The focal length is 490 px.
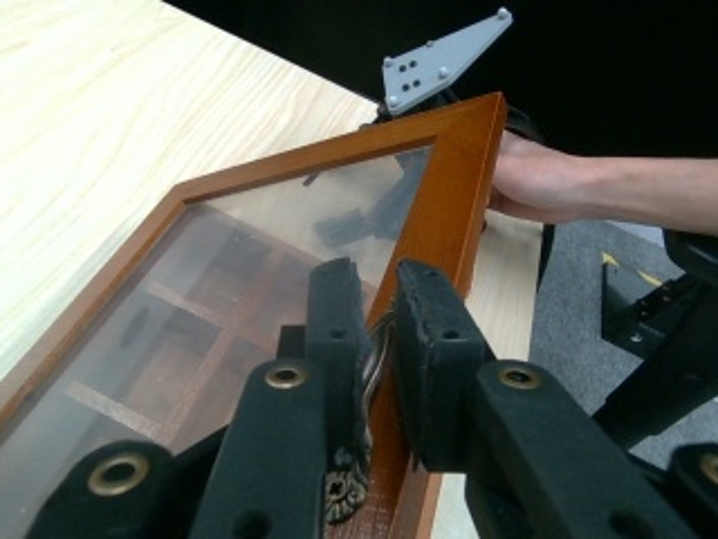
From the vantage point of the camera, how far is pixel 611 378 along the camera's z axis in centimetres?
132.8

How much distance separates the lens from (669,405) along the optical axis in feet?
1.62

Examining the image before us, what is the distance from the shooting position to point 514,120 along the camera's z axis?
35.6 centimetres

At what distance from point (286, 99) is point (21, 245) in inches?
10.43

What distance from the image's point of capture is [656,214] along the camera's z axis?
1.198 feet

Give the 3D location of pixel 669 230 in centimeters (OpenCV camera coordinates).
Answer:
(23.4, -3.0, 38.2)

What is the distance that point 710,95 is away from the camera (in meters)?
0.53

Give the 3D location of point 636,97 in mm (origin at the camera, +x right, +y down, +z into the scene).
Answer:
(305, -190, 556)

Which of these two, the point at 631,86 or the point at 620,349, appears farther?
the point at 620,349

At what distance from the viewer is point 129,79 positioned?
16.04 inches

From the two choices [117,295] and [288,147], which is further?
[288,147]

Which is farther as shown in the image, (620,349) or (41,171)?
(620,349)

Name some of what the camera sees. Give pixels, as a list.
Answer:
- glass-paned lid (221, 281)
- metal clasp (369, 378)

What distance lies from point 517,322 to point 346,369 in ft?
1.14

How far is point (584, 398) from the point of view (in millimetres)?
1258

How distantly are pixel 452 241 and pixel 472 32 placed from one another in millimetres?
205

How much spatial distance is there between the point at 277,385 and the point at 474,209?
0.11 meters

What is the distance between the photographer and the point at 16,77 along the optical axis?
1.209 ft
